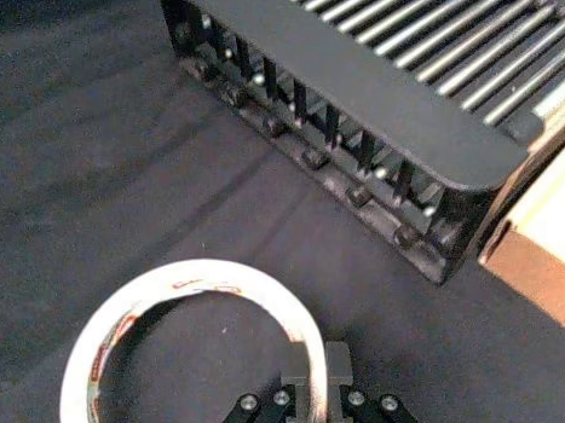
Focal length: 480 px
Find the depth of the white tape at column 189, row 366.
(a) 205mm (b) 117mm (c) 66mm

a

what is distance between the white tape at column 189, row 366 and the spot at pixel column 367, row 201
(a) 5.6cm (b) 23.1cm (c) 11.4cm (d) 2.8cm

c

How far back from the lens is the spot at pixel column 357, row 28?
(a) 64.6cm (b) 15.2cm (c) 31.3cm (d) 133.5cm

c

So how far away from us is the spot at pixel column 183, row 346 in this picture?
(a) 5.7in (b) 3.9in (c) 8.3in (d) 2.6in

c

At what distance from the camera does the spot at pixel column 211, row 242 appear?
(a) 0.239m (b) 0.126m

a

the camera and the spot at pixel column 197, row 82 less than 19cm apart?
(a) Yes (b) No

b

